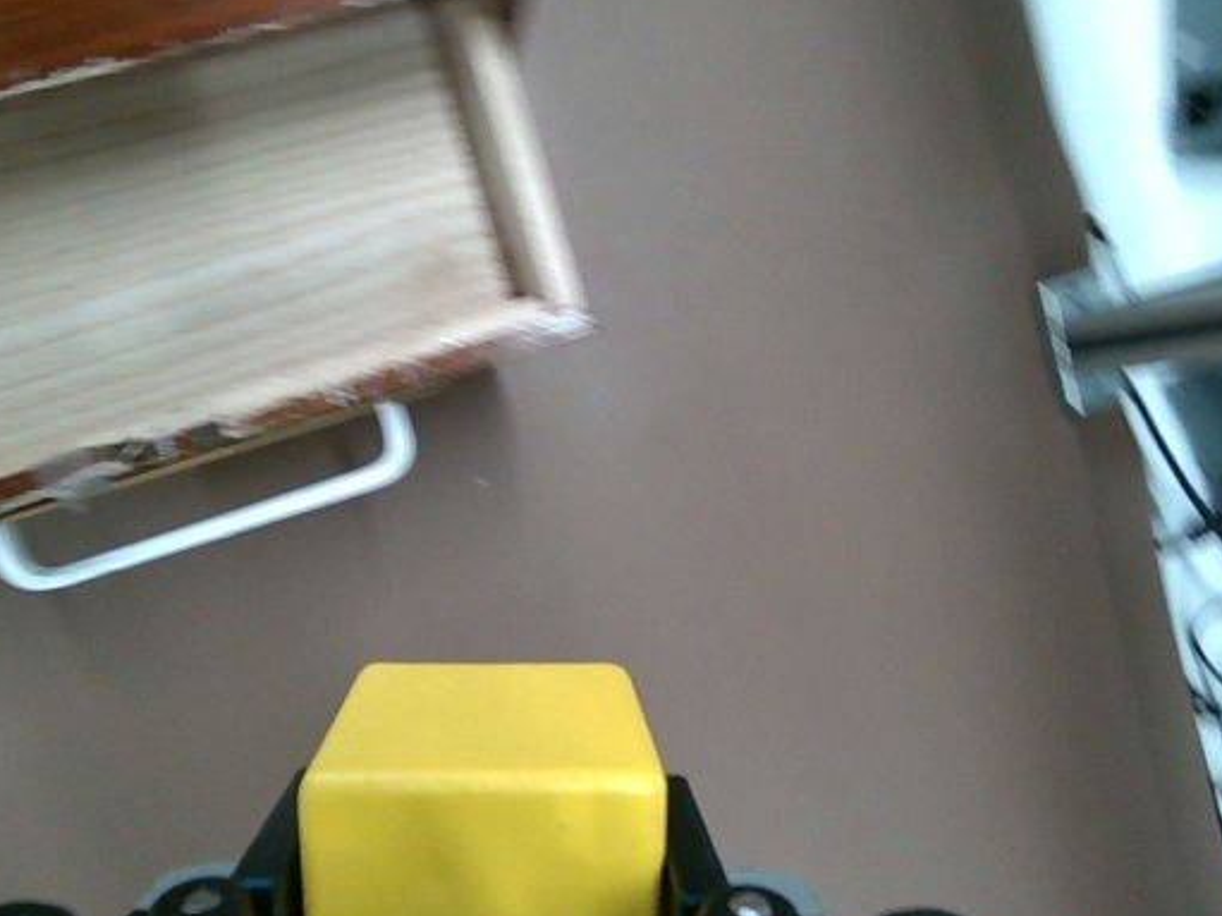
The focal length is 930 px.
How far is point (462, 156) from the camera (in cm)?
41.1
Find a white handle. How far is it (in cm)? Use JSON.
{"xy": [5, 548], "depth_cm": 36.8}
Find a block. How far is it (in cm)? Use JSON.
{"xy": [484, 804], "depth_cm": 12.9}
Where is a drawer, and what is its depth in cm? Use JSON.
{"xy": [89, 281], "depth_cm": 38.9}
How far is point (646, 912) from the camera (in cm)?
13.2
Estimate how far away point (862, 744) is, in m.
0.58
